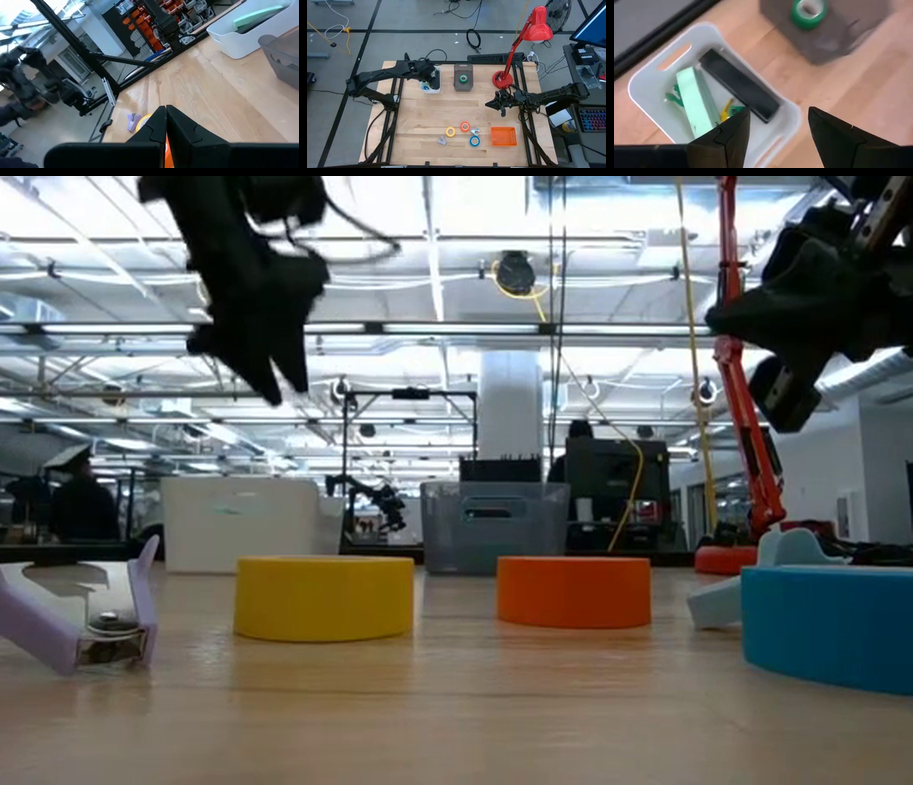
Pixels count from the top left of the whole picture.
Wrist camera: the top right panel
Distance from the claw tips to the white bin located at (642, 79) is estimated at 20cm.
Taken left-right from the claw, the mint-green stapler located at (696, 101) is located 11cm to the left.
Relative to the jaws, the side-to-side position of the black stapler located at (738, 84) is 5cm to the left.
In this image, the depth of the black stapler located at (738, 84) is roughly 22cm.
